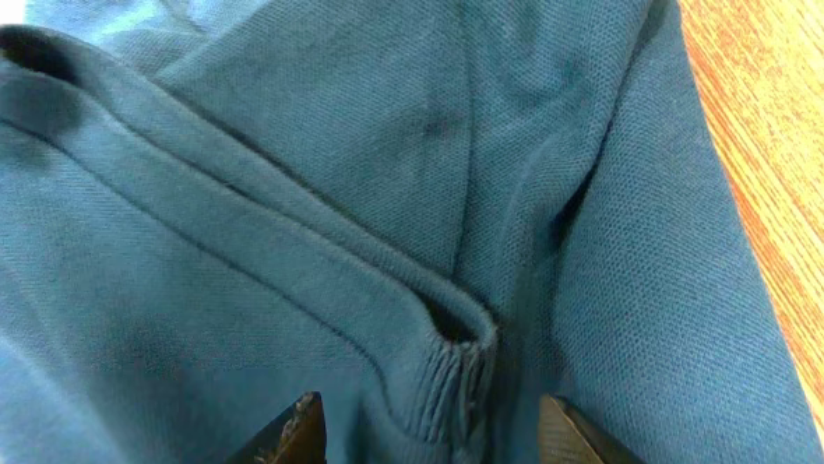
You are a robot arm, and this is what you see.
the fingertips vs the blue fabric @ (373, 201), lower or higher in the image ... lower
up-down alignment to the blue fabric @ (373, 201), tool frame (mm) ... up 34
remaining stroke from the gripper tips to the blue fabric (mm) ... 40
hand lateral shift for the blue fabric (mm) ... left 18
